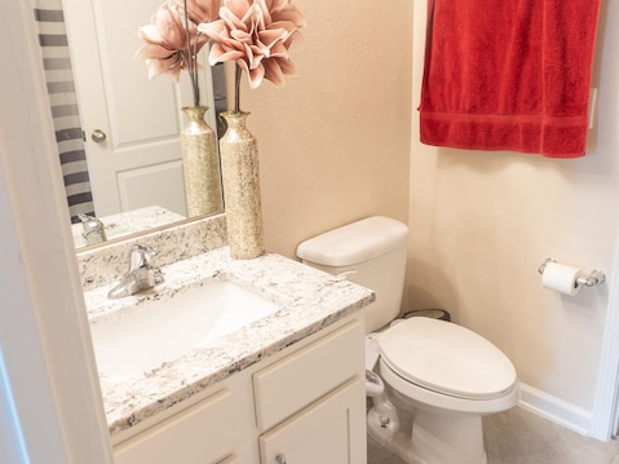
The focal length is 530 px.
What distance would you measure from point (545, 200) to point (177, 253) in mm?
1276

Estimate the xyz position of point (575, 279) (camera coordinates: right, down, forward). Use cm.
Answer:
(91, 16, 180)

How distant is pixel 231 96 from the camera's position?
60.7 inches

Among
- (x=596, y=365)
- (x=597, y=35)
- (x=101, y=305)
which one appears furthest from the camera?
(x=596, y=365)

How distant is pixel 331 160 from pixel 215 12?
645 mm

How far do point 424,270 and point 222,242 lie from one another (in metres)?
1.05

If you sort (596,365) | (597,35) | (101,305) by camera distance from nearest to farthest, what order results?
(101,305)
(597,35)
(596,365)

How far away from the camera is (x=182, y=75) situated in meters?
1.44

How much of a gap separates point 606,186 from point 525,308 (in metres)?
0.57

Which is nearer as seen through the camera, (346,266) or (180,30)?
(180,30)

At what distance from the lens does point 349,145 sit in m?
1.89

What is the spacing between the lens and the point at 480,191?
205cm

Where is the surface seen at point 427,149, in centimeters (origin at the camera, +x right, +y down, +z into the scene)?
(48, -33, 214)

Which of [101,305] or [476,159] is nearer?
[101,305]

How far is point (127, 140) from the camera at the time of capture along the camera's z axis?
139 centimetres

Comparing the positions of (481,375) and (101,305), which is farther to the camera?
(481,375)

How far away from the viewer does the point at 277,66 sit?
133cm

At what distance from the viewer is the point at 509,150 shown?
6.09 feet

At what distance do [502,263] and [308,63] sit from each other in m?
1.07

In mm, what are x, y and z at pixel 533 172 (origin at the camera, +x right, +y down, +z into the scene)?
(800, -213, 1883)

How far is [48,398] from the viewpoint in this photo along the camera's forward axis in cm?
43

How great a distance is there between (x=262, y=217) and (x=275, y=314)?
1.55ft

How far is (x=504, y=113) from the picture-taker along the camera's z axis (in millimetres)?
1806
